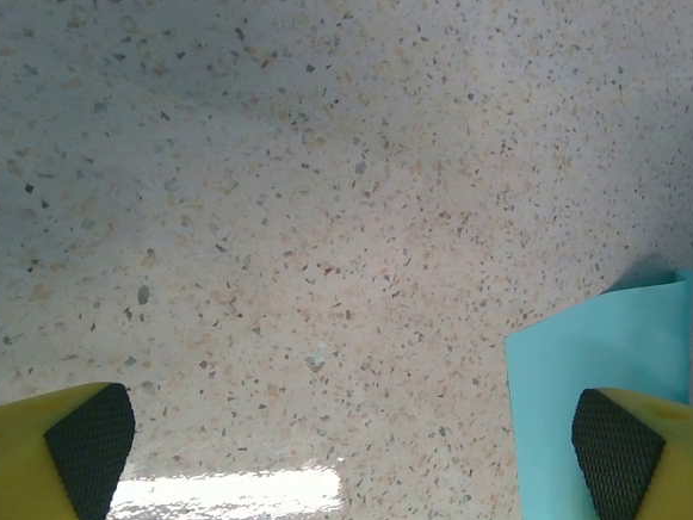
### By how much, and which way, is the paper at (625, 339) off to the side of the gripper? [mm] Tell me briefly.
155mm to the right, approximately.

### Report the distance the paper lies ahead of the fingertips along the gripper's heading. [mm] Answer in a sentence.
It's 143mm.

